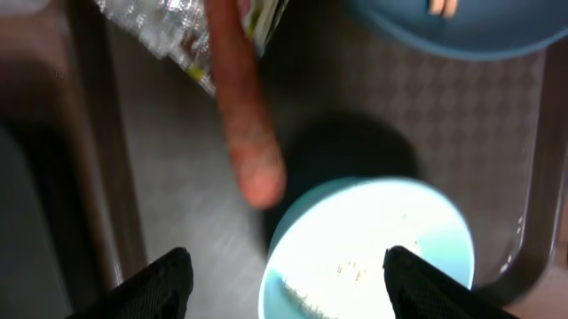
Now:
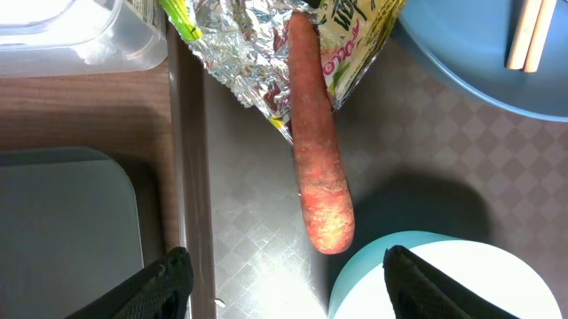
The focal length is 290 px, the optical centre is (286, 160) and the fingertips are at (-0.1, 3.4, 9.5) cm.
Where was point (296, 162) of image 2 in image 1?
[219, 114]
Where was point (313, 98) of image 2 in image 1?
[231, 42]
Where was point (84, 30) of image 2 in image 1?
out of view
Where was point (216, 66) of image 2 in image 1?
[115, 9]
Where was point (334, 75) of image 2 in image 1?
[252, 14]
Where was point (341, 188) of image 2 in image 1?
[267, 139]
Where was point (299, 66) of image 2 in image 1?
[213, 5]
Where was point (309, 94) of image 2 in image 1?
[226, 37]
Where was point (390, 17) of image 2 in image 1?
out of view
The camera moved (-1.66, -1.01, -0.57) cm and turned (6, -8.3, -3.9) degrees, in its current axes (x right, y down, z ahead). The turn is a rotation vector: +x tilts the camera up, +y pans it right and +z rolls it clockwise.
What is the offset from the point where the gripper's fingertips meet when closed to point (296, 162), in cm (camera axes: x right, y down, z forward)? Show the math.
Same point in image 1: (219, 114)
Lens distortion: small
With the camera's turn undone = (219, 114) rotated by (-6, 8.3, 3.9) degrees = (265, 143)
Parallax in x = 265 - 296 = -31 px
Pixels from centre = 265 - 286 = -21 px
Depth = (focal length × move right - pixels from centre × move ahead) / parallax = (290 × (-1.66) - (-21) × (-0.57)) / (-31) = (-481.4 - 11.97) / (-31) = -493.37 / (-31) = 15.9 cm
Right of the camera = (x - centre x) × depth / focal length = (296 - 286) × 15.9 / 290 = 0.5 cm
Down from the camera = (y - centre y) × depth / focal length = (162 - 160) × 15.9 / 290 = 0.1 cm
Offset = (right, down, depth) - fingertips = (0.5, 0.1, 15.9) - (-0.1, 3.4, 9.5) = (0.6, -3.3, 6.4) cm
Between the fingers? no
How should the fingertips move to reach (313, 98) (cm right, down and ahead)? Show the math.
Same point in image 1: (231, 42)
Lens distortion: small
With the camera's turn undone = (231, 42) rotated by (-6, 8.3, 3.9) degrees = (282, 76)
Parallax in x = 282 - 313 = -31 px
Pixels from centre = 282 - 286 = -4 px
Depth = (focal length × move right - pixels from centre × move ahead) / parallax = (290 × (-1.66) - (-4) × (-0.57)) / (-31) = (-481.4 - 2.28) / (-31) = -483.68 / (-31) = 15.6 cm
Right of the camera = (x - centre x) × depth / focal length = (313 - 286) × 15.6 / 290 = 1.5 cm
Down from the camera = (y - centre y) × depth / focal length = (98 - 160) × 15.6 / 290 = -3.3 cm
Offset = (right, down, depth) - fingertips = (1.5, -3.3, 15.6) - (-0.1, 3.4, 9.5) = (1.6, -6.7, 6.1) cm
Between the fingers? no
